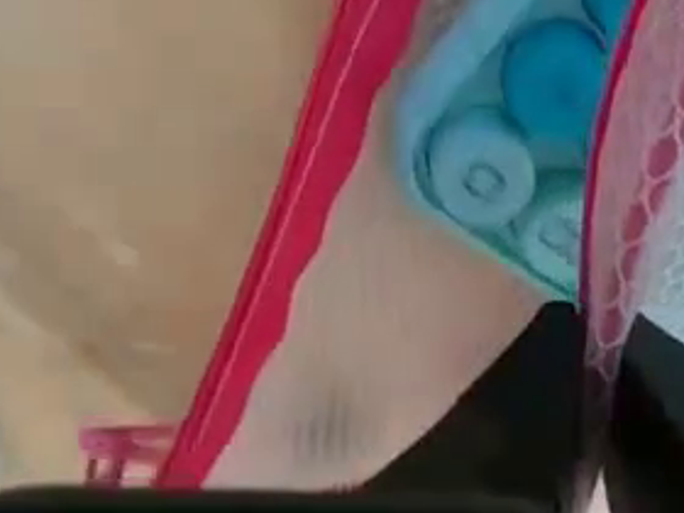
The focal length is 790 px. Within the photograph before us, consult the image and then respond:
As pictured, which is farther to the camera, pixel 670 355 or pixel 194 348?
pixel 194 348

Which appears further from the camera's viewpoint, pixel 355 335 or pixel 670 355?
pixel 355 335

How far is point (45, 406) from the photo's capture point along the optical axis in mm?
205

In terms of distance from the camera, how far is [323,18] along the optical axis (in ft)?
0.49

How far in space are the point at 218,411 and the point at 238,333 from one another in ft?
0.08

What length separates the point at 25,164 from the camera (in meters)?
0.17

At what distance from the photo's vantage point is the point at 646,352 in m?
0.08

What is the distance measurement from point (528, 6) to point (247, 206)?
72 mm

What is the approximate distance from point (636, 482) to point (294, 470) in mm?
144

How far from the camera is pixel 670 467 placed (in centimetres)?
6.8

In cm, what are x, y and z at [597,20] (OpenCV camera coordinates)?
(4.6, -4.3, 13.6)

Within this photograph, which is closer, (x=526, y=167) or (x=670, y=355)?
(x=670, y=355)

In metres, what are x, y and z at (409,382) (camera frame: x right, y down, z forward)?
(0.017, 0.031, 0.198)

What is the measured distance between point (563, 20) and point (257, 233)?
7.8 centimetres

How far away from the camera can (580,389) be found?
77 millimetres

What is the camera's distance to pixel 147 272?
0.18 metres

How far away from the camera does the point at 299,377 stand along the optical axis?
197 mm

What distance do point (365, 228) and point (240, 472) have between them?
7.9 centimetres

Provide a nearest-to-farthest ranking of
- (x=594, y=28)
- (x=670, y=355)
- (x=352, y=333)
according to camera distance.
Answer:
(x=670, y=355)
(x=594, y=28)
(x=352, y=333)

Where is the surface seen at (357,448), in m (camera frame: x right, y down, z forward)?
(0.005, 0.049, 0.210)

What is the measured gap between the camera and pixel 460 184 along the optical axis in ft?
0.52

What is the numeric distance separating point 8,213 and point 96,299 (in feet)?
0.08

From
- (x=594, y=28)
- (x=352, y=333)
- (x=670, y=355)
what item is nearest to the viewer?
(x=670, y=355)
